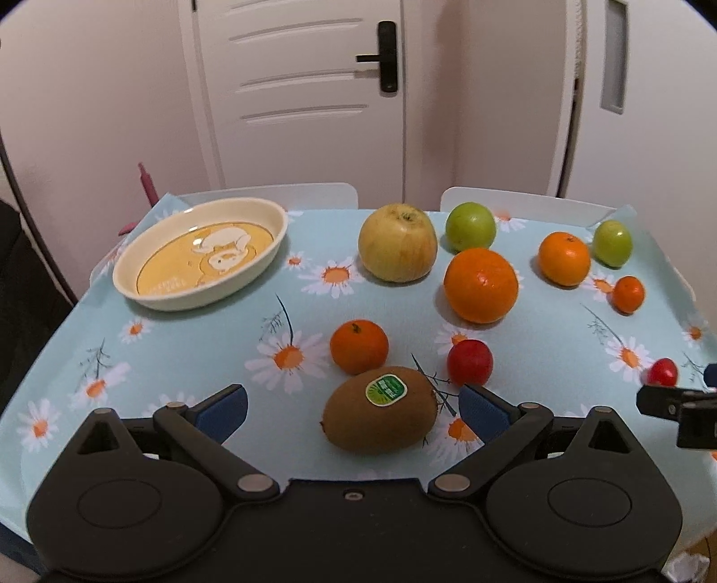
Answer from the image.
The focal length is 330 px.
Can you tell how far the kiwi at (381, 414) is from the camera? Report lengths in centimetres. Approx. 16.3 centimetres
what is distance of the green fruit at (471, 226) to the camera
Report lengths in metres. Approx. 0.302 metres
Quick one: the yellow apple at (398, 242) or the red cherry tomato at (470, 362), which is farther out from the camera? The yellow apple
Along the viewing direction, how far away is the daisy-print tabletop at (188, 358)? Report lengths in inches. Approx. 9.5 inches
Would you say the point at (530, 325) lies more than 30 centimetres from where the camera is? Nope
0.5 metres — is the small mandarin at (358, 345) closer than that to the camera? Yep
